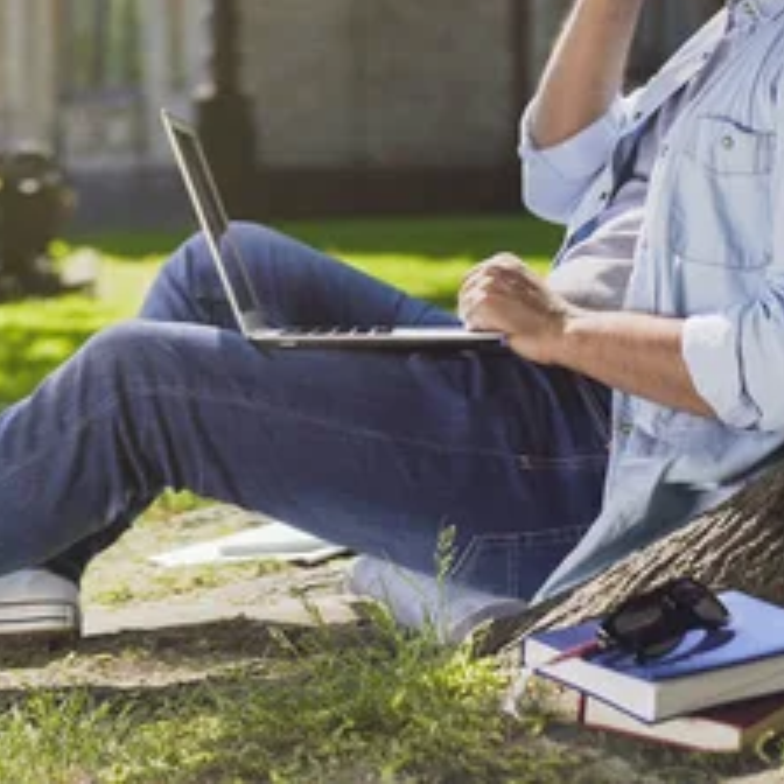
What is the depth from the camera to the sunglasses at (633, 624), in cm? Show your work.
Edge pixels: (557, 659), (710, 588)
Real size across the view ~ 20.8 cm
Size in pixels = sqrt((710 - 557)**2 + (659 - 588)**2) = 169 px
Focal length ~ 2320 px
Depth = focal length * real size / size in pixels = 2320 * 20.8 / 169 = 285.5 cm
